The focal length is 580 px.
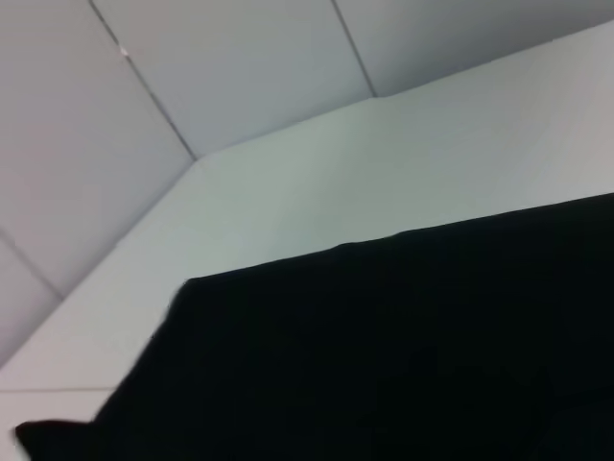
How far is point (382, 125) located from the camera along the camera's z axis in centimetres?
83.3

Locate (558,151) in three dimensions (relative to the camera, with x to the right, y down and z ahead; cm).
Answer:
(23.3, -7.7, 55.6)

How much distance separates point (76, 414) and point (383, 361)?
34.2 cm

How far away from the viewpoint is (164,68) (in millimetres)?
1026

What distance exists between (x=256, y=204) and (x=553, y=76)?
0.410 meters

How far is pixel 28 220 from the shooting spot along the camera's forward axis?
872mm

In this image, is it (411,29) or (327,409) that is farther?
(411,29)

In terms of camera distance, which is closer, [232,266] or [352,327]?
[352,327]

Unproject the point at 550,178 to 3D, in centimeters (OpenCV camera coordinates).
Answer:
(21.3, -4.9, 52.7)

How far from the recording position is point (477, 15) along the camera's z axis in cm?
81.5

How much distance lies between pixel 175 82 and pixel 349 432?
806 mm

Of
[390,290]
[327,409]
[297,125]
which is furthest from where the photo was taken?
[297,125]

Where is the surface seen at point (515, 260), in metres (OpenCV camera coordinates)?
(0.157, 0.022, 0.453)

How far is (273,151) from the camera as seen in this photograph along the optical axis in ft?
3.190

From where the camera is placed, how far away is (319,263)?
59.3 cm

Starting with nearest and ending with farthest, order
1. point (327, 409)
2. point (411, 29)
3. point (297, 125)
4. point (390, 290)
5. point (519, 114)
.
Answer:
point (327, 409) < point (390, 290) < point (519, 114) < point (411, 29) < point (297, 125)

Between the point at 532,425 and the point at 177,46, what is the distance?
0.856 meters

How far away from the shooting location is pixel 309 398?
43.9 centimetres

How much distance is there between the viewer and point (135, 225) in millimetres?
1017

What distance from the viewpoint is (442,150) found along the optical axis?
674mm

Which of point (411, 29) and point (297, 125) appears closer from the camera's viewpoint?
point (411, 29)

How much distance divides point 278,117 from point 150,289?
412 millimetres

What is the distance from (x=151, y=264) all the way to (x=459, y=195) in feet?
1.485
